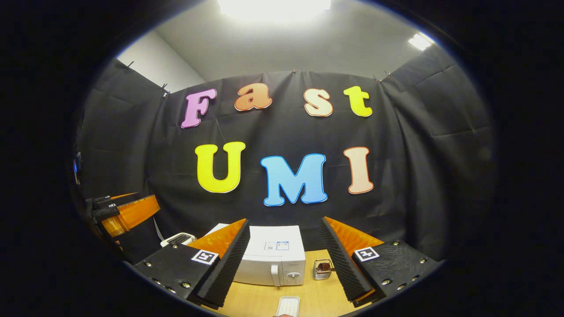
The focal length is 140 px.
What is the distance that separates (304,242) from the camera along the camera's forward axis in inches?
27.74

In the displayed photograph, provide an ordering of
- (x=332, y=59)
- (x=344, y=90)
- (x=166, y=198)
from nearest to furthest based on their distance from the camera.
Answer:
(x=166, y=198) → (x=344, y=90) → (x=332, y=59)

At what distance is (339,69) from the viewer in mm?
1645

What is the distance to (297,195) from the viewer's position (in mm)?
756

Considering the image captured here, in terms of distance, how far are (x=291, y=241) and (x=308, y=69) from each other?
2.417m

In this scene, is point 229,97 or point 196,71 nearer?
point 229,97

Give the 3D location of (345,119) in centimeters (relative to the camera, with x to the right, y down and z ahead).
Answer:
(39.9, -29.7, 79.7)

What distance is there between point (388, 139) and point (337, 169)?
45.4cm

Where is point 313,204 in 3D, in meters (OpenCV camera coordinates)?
(0.170, 0.272, 0.746)

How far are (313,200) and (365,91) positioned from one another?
0.956 metres

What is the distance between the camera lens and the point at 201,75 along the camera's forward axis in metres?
1.626

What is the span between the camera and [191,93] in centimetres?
76.2

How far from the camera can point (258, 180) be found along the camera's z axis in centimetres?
74.9

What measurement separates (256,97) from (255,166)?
478 millimetres

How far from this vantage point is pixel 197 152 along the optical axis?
28.48 inches

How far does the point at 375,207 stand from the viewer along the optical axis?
2.327 ft

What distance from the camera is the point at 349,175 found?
75.8 centimetres

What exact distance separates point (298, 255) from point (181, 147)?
89.4cm

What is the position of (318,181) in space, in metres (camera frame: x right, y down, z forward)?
(0.199, 0.126, 0.764)

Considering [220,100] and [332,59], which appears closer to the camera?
[220,100]

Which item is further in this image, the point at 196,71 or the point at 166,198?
the point at 196,71

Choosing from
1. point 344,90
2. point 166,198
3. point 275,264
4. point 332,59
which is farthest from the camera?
point 332,59

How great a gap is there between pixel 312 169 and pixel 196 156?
0.678 m
